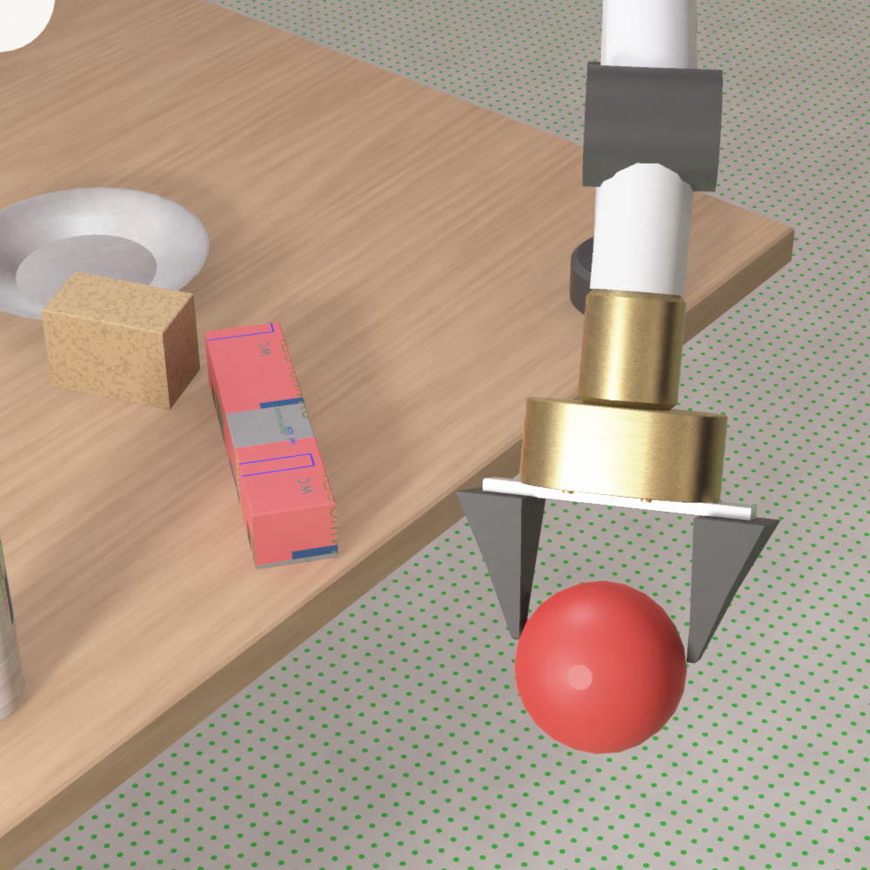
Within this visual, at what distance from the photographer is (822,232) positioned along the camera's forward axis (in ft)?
8.96

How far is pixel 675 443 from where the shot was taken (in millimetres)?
892

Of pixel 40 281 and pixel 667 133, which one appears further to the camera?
pixel 40 281

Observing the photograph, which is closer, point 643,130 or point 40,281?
point 643,130

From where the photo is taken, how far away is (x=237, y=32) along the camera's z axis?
1742 mm

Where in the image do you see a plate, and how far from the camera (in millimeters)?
(95, 244), 1479 millimeters

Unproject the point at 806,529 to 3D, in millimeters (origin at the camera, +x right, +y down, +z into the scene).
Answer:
(390, 99, 2261)

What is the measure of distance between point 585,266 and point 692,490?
515 mm

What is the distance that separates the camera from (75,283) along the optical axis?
1340 millimetres

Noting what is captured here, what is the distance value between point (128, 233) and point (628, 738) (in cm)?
70.4

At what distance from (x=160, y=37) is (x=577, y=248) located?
49.0 centimetres

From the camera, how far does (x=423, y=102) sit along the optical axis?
1.65 meters

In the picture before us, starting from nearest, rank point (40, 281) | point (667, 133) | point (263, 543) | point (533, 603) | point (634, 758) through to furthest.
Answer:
point (667, 133)
point (263, 543)
point (40, 281)
point (634, 758)
point (533, 603)

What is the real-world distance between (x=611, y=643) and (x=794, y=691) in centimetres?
121.7

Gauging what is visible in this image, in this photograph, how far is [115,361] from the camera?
52.02 inches

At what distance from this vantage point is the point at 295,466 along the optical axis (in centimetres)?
122.0

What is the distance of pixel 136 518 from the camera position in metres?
1.25

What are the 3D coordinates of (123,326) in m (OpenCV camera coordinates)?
(-0.189, -0.066, 1.302)
